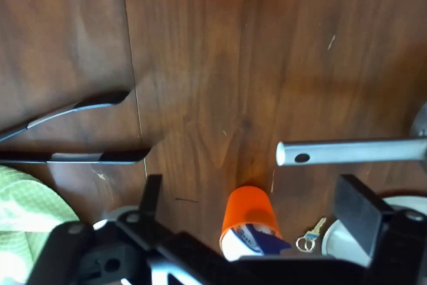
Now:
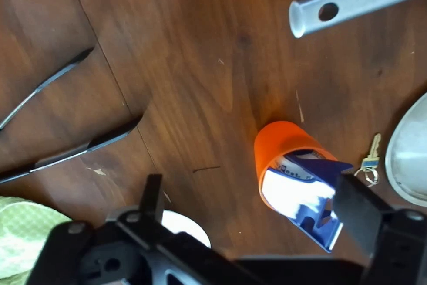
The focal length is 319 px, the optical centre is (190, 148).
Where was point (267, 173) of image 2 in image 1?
[229, 231]
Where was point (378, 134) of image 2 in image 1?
[325, 218]
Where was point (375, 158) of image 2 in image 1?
[316, 233]
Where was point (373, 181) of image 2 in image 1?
[309, 249]
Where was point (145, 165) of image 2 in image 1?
[139, 182]
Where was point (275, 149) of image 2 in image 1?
[241, 215]
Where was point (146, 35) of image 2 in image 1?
[174, 96]
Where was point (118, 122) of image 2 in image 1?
[129, 147]
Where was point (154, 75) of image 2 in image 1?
[169, 124]
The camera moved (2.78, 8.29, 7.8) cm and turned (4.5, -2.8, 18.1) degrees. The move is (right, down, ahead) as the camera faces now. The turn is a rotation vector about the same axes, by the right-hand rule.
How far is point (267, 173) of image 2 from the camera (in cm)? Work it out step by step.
In image 1: (229, 231)
Lens distortion: small
Corrected for the turn = (229, 231) rotated by (-4.5, 2.8, -18.1) degrees = (274, 239)
Shift in y = 239 − 173 = 66 px
Pixels from centre = 239 − 148 = 91 px
Depth = (focal length × move down − pixels from centre × move ahead) ÷ shift = (319 × 8.29 − 91 × 7.8) ÷ 66 = (2644.51 − 709.8) ÷ 66 = 1934.71 ÷ 66 = 29.3 cm
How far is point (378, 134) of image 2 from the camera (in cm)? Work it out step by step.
In image 1: (325, 218)
Lens distortion: small
Corrected for the turn = (325, 218) rotated by (-4.5, 2.8, -18.1) degrees = (366, 196)
Shift in y = 196 − 134 = 62 px
Pixels from centre = 196 − 148 = 48 px
Depth = (focal length × move down − pixels from centre × move ahead) ÷ shift = (319 × 8.29 − 48 × 7.8) ÷ 62 = (2644.51 − 374.4) ÷ 62 = 2270.11 ÷ 62 = 36.6 cm
